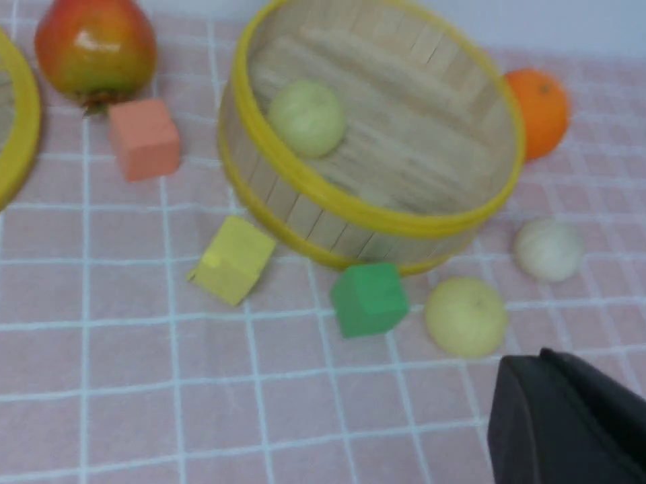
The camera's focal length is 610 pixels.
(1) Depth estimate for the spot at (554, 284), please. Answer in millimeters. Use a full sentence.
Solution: Measured from the camera, the spot at (554, 284) is 509 mm away.
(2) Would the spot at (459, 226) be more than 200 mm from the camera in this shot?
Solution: Yes.
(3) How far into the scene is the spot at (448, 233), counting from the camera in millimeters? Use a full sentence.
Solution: The spot at (448, 233) is at a depth of 412 mm.
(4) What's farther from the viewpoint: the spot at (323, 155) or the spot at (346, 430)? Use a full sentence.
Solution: Between the spot at (323, 155) and the spot at (346, 430), the one lying at greater depth is the spot at (323, 155).
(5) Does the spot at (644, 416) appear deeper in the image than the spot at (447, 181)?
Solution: No.
